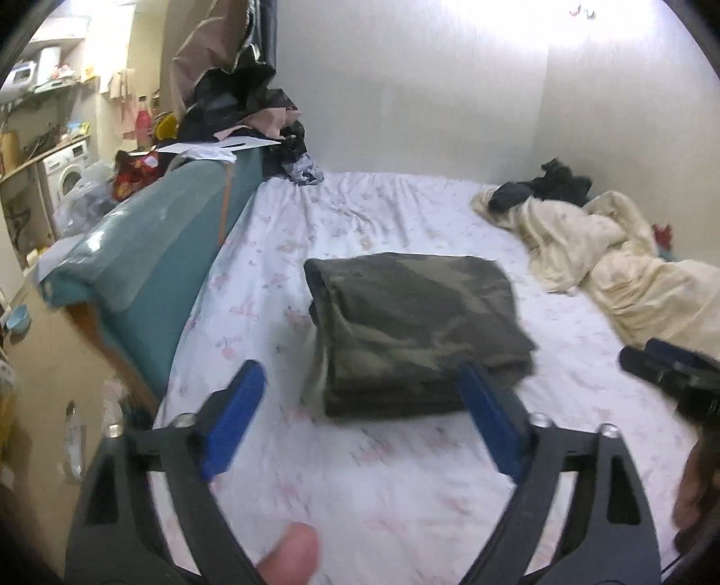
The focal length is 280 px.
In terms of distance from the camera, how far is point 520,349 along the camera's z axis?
0.312m

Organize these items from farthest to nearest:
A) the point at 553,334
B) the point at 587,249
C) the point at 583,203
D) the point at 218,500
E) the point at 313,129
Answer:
the point at 313,129 → the point at 583,203 → the point at 587,249 → the point at 553,334 → the point at 218,500

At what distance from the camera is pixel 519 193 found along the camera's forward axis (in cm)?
93.4

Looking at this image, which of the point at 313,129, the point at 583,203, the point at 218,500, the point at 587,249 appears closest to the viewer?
the point at 218,500

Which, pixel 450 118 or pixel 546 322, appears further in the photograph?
pixel 450 118

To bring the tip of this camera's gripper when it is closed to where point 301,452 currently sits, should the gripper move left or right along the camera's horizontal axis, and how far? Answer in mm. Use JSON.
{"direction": "left", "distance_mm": 68}

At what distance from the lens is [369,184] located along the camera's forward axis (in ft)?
3.517

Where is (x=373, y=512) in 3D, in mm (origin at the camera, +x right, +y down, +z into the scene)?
(13, 237, 224)

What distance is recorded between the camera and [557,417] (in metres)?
0.317

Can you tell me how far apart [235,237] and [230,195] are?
101 millimetres

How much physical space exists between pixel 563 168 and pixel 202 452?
4.486 ft

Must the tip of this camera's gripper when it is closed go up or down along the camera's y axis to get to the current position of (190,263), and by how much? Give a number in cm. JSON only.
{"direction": "up", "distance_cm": 7.6}

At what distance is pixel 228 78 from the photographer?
0.579m

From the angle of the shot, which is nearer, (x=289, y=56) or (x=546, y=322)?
(x=546, y=322)

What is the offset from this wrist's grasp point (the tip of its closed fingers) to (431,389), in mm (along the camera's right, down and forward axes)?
(77, 74, 152)

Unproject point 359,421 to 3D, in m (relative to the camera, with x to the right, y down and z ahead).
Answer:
(-0.003, 0.162, 0.311)

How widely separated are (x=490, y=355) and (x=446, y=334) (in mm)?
63

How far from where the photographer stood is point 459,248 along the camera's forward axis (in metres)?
0.717

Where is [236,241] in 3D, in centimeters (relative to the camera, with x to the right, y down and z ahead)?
(-27.8, -10.6, 56.1)

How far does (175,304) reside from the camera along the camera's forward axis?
12.56 inches

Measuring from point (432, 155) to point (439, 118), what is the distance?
20.9 cm

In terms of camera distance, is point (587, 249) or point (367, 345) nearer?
point (367, 345)

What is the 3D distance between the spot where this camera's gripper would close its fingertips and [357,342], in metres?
0.150

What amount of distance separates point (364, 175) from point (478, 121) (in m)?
0.724

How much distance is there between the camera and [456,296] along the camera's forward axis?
33.5 centimetres

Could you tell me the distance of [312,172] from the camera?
1.004 meters

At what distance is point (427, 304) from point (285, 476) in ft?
0.843
